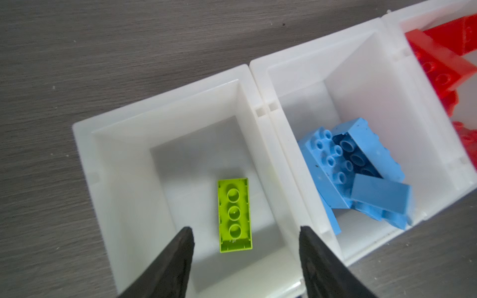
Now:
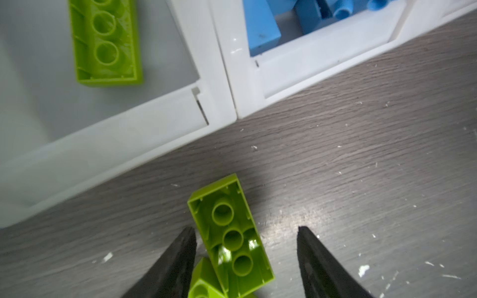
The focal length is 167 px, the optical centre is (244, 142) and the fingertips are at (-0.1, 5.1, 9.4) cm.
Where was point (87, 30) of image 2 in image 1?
[225, 218]
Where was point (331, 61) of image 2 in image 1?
[370, 242]
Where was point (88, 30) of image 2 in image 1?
[226, 218]
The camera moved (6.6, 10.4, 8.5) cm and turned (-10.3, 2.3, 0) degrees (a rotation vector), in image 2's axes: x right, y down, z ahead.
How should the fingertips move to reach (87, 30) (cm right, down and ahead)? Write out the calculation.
In image 1: (225, 218)
Lens distortion: small, but non-square pixels can throw off triangulation
Estimated depth ≈ 10.0 cm
Right of the camera ≈ -9.4 cm
Down from the camera ≈ -6.3 cm
From the fingertips = (right, down, depth) - fingertips = (-9.4, -6.3, 10.0) - (-0.1, 5.1, 9.4) = (-9.3, -11.4, 0.6) cm
Between the fingers? no
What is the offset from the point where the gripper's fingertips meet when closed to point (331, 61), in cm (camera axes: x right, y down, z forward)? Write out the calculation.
In image 1: (370, 242)
Lens distortion: small, but non-square pixels can throw off triangulation
Estimated depth ≈ 9.0 cm
Right of the camera ≈ 4.7 cm
Down from the camera ≈ -4.1 cm
From the fingertips = (right, down, depth) - fingertips = (4.7, -4.1, 9.0) - (-0.1, 5.1, 9.4) = (4.8, -9.2, -0.4) cm
Between the fingers? no
